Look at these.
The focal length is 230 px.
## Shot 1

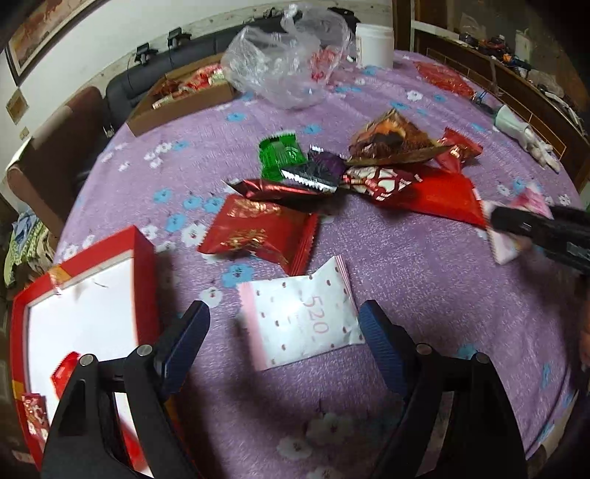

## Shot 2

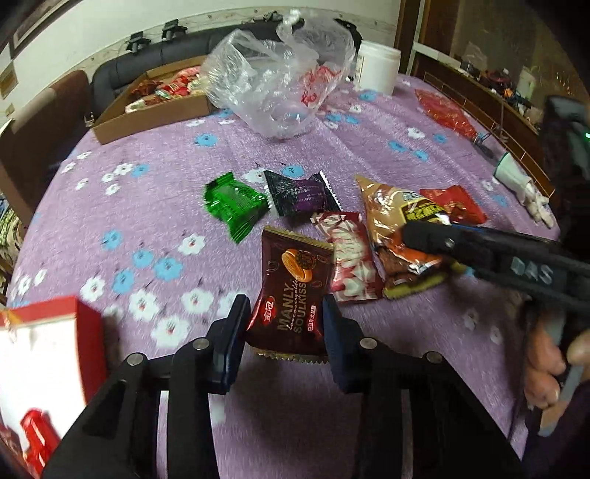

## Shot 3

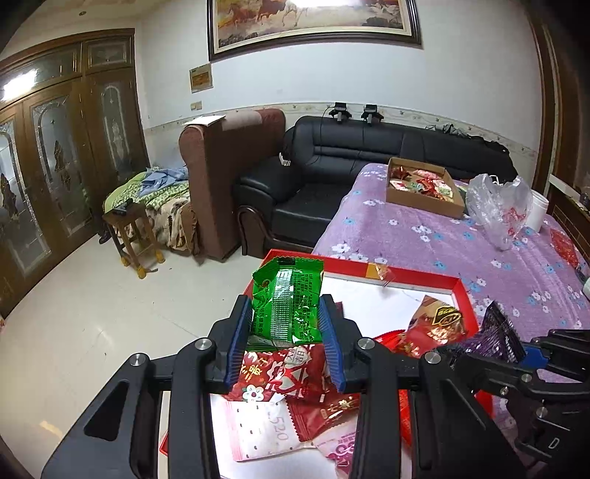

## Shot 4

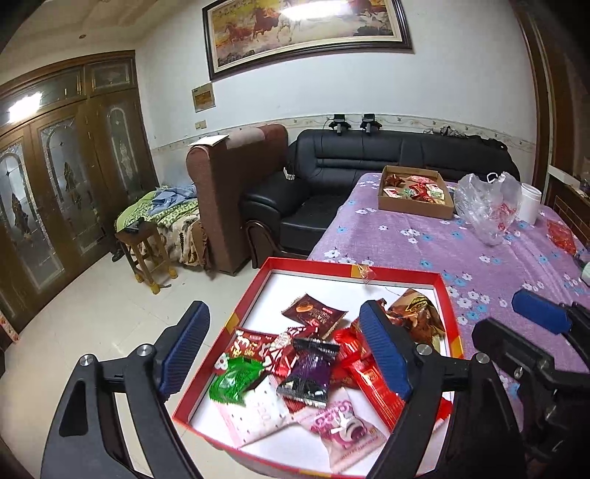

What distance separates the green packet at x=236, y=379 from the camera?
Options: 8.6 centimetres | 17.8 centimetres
17.8 centimetres
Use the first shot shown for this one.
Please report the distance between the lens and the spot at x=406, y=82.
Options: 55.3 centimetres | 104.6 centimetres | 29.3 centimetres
29.3 centimetres
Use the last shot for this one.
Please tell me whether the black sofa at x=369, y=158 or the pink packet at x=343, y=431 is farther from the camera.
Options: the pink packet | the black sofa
the black sofa
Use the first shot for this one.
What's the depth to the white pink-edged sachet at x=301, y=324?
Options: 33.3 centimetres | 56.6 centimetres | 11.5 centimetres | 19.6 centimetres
11.5 centimetres
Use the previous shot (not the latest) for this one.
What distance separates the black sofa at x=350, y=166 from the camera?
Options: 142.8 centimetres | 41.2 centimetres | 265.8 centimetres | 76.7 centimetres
142.8 centimetres
